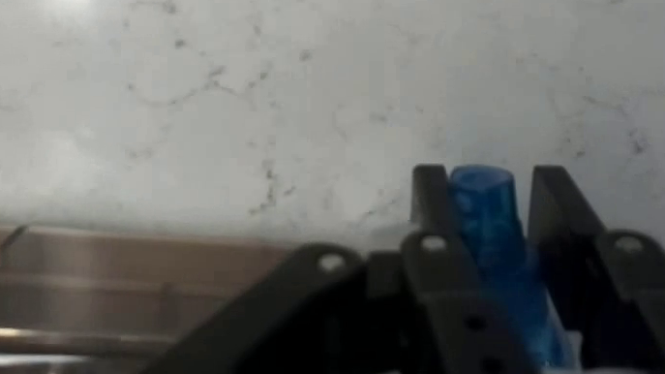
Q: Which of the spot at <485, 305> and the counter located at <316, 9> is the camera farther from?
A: It's the counter located at <316, 9>.
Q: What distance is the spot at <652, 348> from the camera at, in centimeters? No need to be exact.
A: 10 cm or so.
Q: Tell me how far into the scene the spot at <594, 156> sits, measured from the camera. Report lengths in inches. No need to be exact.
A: Around 8 in.
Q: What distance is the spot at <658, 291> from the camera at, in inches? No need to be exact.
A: 4 in, roughly.
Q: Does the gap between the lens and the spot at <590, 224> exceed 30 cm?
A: no
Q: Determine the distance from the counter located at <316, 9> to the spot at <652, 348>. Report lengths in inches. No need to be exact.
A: 5 in
